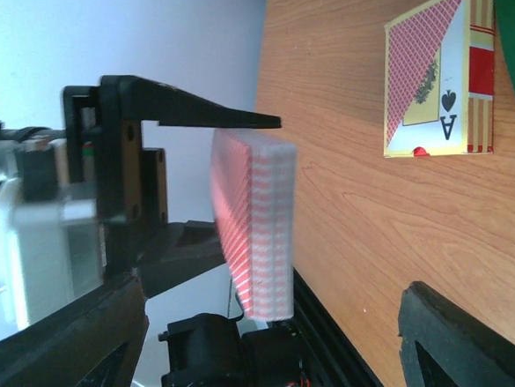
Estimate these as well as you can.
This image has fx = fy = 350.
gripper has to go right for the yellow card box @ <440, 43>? yep
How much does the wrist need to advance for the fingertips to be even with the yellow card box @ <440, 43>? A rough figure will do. 14cm
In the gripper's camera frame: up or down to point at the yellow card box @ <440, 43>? up
